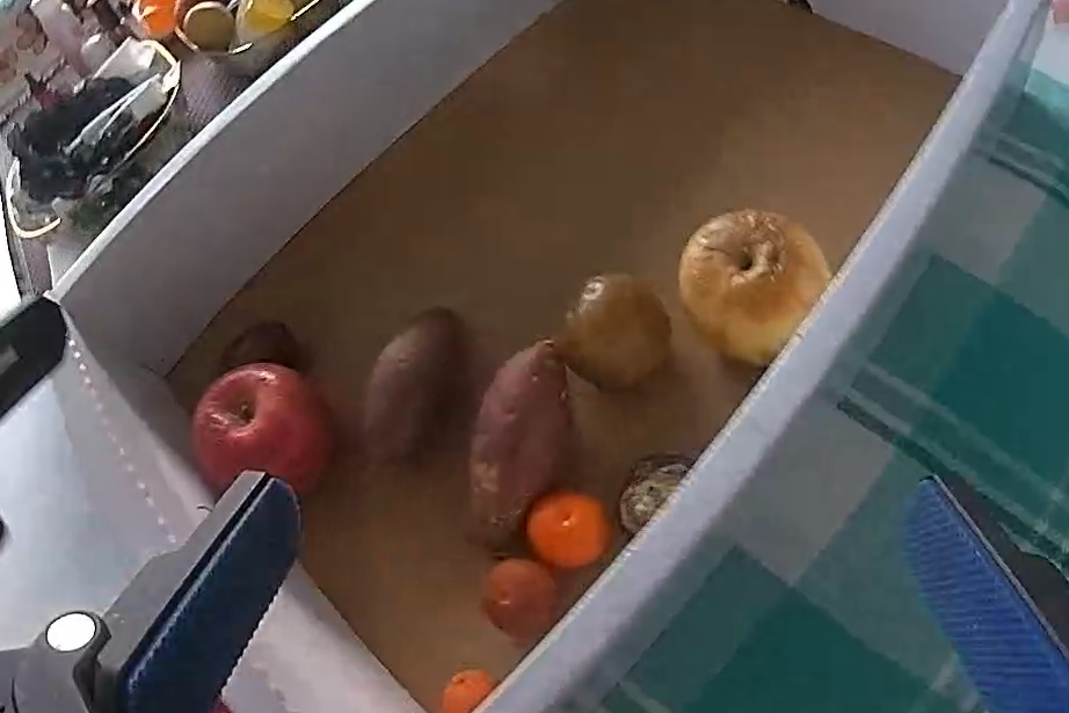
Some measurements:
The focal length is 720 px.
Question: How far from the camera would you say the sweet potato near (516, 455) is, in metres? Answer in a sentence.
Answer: The sweet potato near (516, 455) sits about 0.276 m away.

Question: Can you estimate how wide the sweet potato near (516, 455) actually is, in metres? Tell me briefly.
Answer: Maybe 0.039 m.

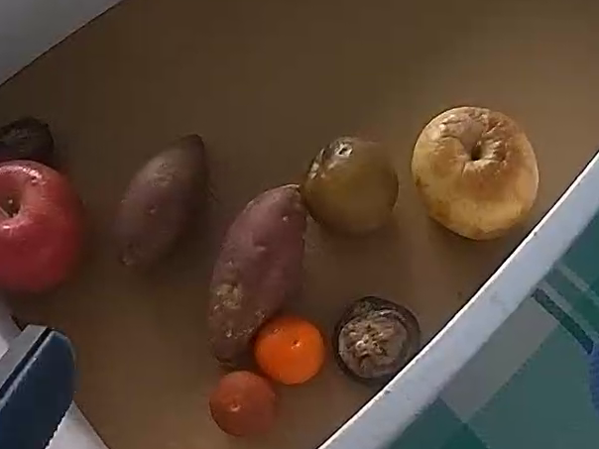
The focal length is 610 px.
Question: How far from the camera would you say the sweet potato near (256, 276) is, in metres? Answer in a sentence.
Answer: The sweet potato near (256, 276) sits about 0.272 m away.

